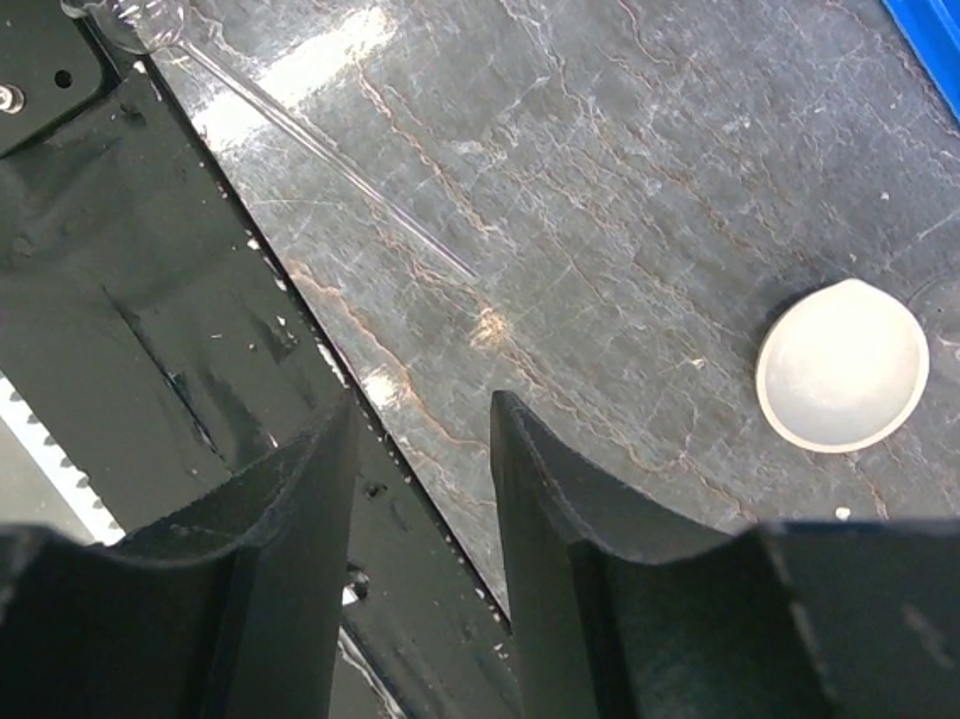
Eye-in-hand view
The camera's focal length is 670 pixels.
Prompt: Would swinging the camera right bring the white round dish near 845,362 closer to the middle of the image?
A: no
B: yes
Response: B

Prompt: Tapping the white round dish near 845,362 on its right edge sends it which way, away from the centre or toward the centre of the image?
A: away from the centre
B: toward the centre
Response: B

